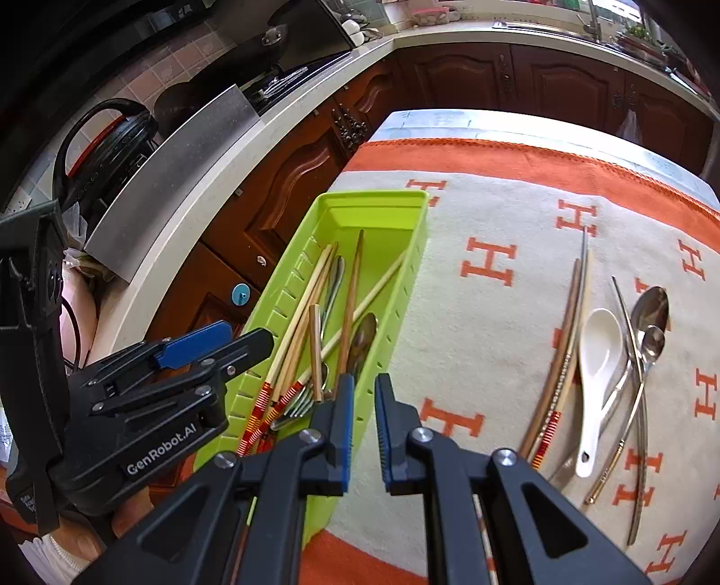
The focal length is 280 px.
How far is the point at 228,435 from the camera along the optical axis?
0.663 feet

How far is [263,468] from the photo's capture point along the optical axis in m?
0.068

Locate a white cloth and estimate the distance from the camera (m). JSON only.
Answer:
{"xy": [495, 216], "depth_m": 0.235}

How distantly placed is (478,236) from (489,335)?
0.097 meters

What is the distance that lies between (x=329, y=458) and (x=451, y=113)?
19.54 inches

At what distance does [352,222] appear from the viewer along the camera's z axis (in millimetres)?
282

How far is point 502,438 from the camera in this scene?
0.155 meters

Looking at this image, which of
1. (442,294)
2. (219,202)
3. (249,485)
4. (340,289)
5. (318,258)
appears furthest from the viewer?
(219,202)

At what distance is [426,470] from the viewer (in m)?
0.068

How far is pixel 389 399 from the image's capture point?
10.2 cm

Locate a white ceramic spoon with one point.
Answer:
(599,360)

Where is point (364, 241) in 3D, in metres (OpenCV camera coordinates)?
(0.003, -0.069, 0.273)

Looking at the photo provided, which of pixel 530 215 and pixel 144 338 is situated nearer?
pixel 530 215

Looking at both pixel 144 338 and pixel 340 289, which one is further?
pixel 144 338

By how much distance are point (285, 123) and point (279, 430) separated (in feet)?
1.431

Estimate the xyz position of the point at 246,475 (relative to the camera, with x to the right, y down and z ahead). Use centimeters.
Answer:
(-3.3, 4.8, 6.5)

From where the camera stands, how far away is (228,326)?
0.593 ft

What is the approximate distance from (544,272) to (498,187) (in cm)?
11.4

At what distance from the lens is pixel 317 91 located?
389 millimetres
